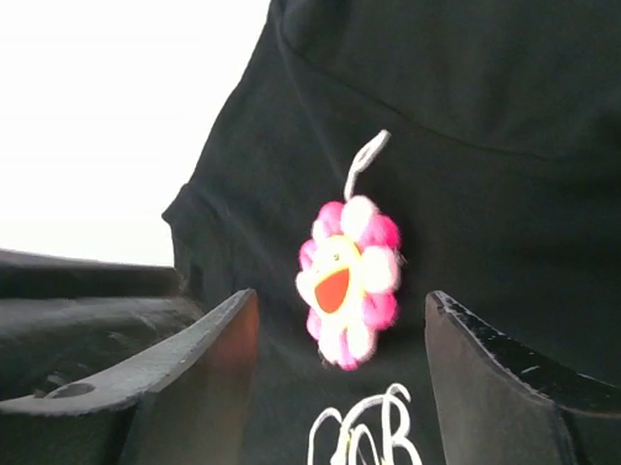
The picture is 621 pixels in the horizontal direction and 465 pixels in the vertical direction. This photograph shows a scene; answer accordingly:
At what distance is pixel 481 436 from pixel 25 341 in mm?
126

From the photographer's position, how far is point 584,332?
5.20 inches

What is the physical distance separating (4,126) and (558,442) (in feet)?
1.844

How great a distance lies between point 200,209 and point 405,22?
0.656 feet

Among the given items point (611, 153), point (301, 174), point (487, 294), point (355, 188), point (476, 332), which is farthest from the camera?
point (301, 174)

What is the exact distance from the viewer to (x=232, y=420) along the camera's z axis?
114mm

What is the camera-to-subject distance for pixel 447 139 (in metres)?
0.179

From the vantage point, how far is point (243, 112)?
0.982 ft

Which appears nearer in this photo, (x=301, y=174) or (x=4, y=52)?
(x=301, y=174)

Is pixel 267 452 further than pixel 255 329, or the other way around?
pixel 267 452

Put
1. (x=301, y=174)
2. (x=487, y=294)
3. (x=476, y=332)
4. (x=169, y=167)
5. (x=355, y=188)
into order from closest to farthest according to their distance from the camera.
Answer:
(x=476, y=332)
(x=487, y=294)
(x=355, y=188)
(x=301, y=174)
(x=169, y=167)

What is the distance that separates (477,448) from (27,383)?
129mm

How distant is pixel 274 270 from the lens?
0.259 meters

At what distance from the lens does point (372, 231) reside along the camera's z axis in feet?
0.611

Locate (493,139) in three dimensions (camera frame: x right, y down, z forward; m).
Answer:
(0.063, -0.032, 0.163)

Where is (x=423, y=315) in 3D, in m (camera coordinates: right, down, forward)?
(0.042, 0.031, 0.177)

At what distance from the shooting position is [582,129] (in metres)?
0.137

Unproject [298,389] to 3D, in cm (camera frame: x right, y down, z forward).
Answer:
(-0.6, 7.8, 24.0)

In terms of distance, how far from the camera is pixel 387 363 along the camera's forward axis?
0.188 meters

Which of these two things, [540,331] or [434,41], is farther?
[434,41]

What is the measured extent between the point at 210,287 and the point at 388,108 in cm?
17.9

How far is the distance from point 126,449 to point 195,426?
2.8cm

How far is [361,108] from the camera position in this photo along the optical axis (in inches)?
8.39
